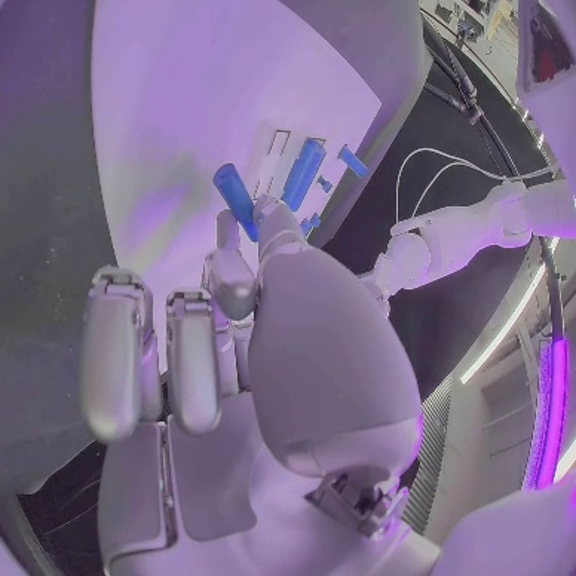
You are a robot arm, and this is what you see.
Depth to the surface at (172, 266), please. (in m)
The camera is 0.153 m from the surface at (172, 266).
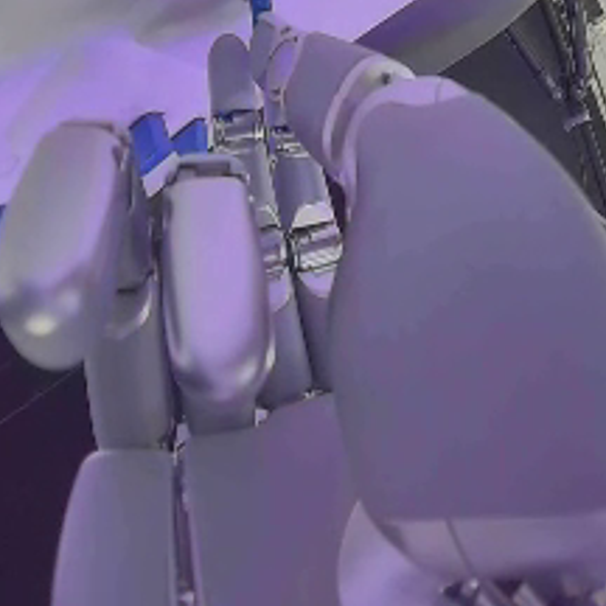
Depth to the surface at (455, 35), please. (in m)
The camera is 0.367 m from the surface at (455, 35).
